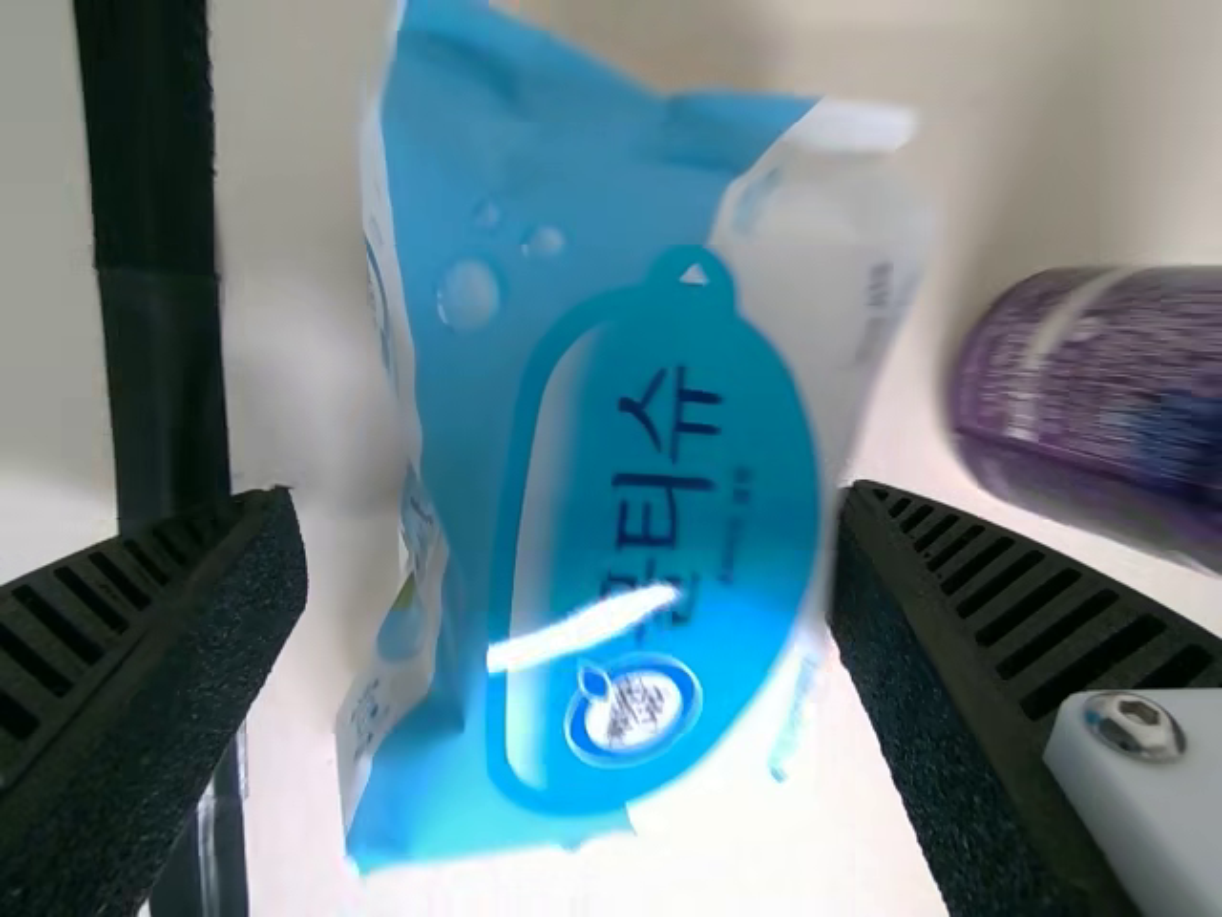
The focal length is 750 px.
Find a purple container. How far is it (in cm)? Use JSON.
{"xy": [1089, 373], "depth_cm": 13.6}
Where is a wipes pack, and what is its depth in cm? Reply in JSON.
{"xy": [638, 291], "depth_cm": 9.0}
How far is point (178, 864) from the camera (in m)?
0.15
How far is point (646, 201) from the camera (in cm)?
9.1
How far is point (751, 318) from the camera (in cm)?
9.4
